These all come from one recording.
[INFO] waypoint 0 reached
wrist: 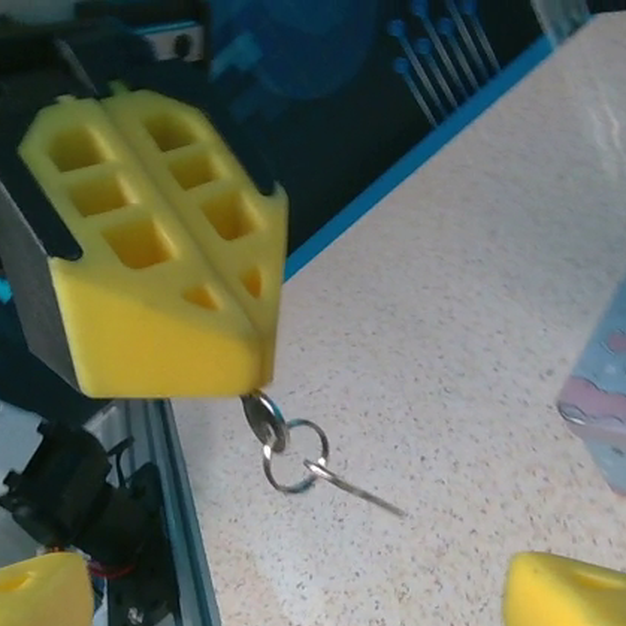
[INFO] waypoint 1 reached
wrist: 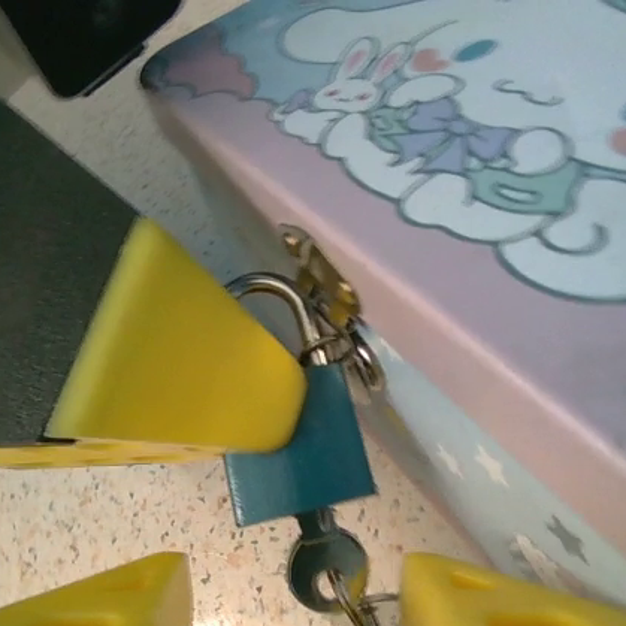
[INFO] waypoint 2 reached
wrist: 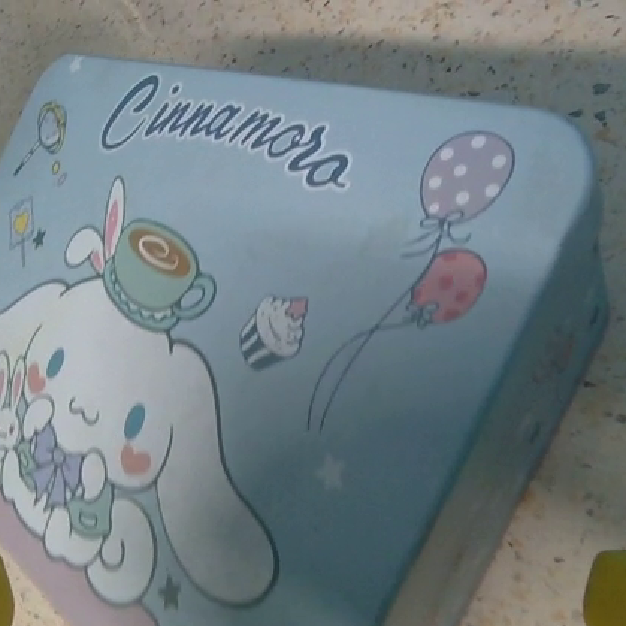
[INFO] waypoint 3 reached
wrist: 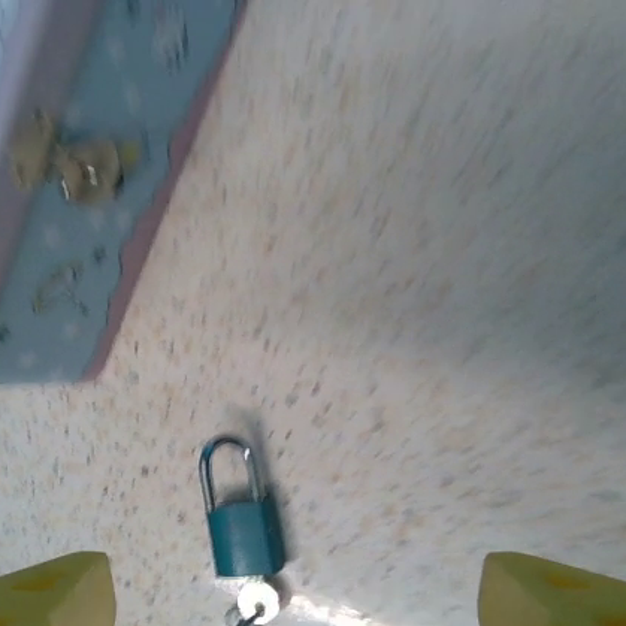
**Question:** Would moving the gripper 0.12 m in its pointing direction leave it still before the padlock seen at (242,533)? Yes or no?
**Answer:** no

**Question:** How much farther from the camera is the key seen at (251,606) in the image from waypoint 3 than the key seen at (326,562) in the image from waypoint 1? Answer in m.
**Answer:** 0.094 m

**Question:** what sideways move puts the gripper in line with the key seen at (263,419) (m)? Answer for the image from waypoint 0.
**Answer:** 0.006 m left

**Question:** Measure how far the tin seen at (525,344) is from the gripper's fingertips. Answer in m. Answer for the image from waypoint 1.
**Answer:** ~0.052 m

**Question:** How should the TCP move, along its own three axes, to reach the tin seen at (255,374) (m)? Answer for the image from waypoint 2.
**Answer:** 0.008 m left, 0.020 m up, 0.033 m forward

